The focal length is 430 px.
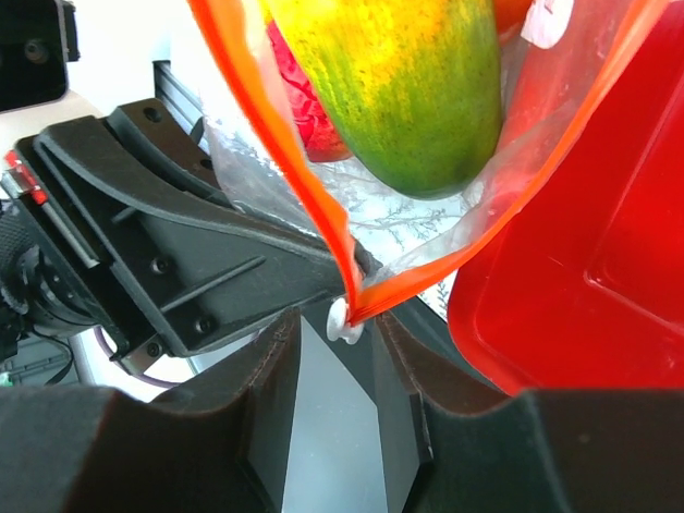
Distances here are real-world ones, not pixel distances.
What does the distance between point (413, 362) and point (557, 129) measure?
0.233ft

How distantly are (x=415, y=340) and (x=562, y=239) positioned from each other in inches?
3.64

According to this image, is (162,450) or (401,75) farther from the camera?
(401,75)

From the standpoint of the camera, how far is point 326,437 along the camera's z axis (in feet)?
1.417

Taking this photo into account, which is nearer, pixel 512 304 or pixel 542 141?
pixel 542 141

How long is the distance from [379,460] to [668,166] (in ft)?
1.035

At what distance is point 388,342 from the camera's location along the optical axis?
10.7 cm

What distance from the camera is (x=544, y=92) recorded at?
112 millimetres

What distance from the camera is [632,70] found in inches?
5.40

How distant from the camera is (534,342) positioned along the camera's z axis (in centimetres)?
16.1

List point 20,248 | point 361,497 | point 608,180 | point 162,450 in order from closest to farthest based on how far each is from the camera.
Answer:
point 162,450 → point 608,180 → point 20,248 → point 361,497

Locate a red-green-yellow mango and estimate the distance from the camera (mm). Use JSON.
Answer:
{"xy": [405, 93], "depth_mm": 112}

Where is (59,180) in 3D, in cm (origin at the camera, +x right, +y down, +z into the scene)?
(-10.0, -2.7, 15.0)

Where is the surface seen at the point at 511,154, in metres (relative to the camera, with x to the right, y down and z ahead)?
(0.050, -0.030, 0.126)

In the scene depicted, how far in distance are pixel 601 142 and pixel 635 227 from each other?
4.8cm

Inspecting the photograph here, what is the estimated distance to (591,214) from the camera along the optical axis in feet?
0.556

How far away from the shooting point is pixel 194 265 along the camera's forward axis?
0.161 m

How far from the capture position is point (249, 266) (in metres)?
0.151
